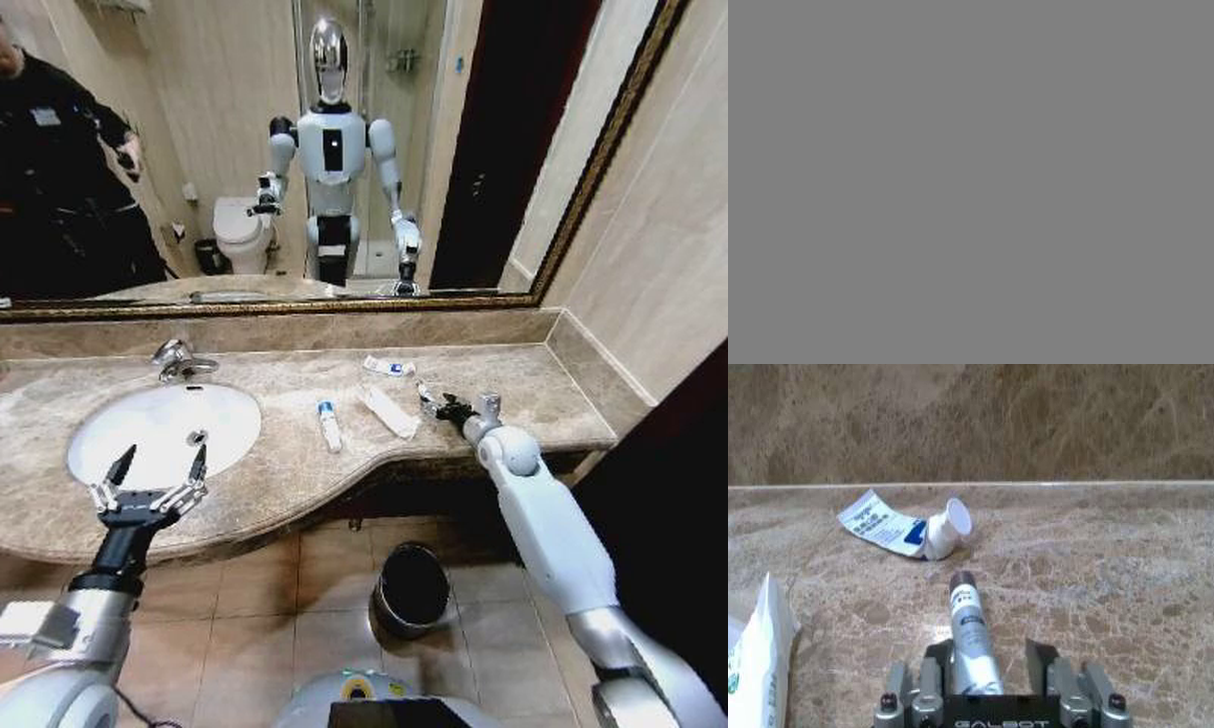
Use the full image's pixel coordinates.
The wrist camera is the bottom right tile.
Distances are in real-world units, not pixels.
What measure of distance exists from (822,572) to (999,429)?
21.4cm

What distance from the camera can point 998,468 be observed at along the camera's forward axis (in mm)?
394

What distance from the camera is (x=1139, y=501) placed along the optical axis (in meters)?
0.342

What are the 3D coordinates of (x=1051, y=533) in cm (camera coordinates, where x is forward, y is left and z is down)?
(32.0, -7.5, -0.9)

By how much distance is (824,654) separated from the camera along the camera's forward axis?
244 millimetres

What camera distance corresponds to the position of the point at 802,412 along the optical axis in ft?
1.374

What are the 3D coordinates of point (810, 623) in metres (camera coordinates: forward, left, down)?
(0.268, 0.126, 0.046)

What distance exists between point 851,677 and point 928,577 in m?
0.092

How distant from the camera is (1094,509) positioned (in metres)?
0.341

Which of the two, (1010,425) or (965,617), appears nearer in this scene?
(965,617)

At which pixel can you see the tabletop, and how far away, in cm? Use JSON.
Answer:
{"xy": [1157, 592], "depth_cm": 25.3}

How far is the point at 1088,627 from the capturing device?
23.7 centimetres

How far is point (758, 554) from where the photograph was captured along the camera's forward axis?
0.348 meters

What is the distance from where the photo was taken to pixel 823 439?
16.77 inches

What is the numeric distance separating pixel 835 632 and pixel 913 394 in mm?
221

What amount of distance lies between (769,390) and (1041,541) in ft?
1.174

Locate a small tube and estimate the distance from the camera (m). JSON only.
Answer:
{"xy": [970, 635], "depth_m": 0.210}

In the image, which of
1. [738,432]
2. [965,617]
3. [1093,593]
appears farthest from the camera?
[738,432]

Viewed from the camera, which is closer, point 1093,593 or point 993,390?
point 1093,593
